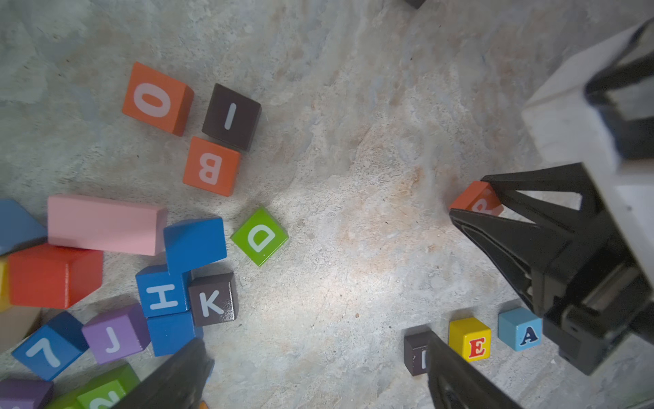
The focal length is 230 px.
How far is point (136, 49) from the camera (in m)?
0.140
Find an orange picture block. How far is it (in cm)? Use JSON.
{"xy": [212, 162], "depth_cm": 14.6}
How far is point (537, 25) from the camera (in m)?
0.182
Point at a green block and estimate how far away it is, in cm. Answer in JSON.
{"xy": [260, 236], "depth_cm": 15.9}
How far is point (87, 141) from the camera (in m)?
0.144
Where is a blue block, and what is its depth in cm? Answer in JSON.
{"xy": [518, 324], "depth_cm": 21.5}
